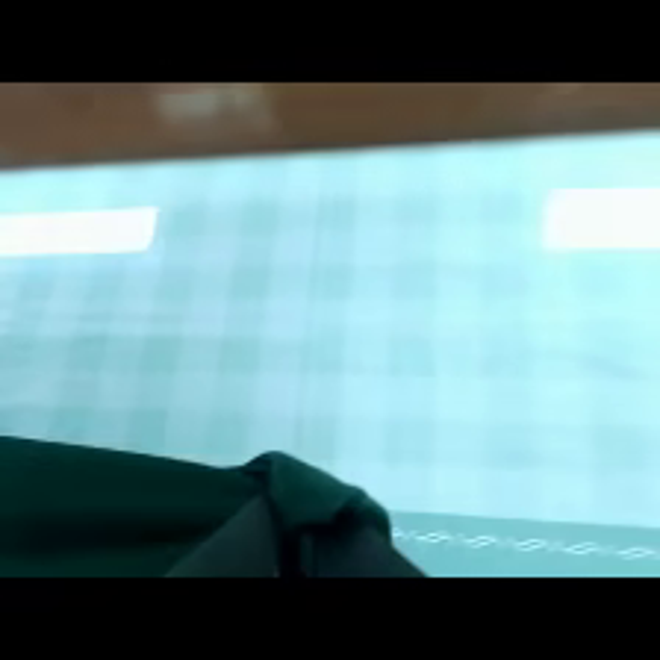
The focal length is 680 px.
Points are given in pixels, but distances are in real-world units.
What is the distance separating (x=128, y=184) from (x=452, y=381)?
428mm

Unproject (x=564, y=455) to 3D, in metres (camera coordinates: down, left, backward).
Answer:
(0.071, -0.223, -0.543)

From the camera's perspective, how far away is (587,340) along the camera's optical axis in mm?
581

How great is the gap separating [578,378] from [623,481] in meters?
0.091

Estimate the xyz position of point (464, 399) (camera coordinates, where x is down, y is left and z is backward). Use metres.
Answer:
(0.028, -0.153, -0.581)

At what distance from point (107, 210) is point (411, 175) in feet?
1.095

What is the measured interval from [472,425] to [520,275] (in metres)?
0.154

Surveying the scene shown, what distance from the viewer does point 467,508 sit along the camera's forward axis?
0.540 metres

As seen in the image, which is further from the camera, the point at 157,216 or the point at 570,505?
the point at 157,216

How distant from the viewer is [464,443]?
0.563 metres

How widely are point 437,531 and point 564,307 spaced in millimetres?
231

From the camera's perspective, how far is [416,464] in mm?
564

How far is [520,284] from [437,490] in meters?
0.208

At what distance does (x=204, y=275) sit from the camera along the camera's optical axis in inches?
27.24

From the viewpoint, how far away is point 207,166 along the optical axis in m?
0.749

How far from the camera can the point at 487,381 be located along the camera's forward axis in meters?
0.584

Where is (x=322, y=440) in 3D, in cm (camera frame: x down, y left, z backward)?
(6.5, -3.2, -59.0)

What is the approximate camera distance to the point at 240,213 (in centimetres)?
71.7

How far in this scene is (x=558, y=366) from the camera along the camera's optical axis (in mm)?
577
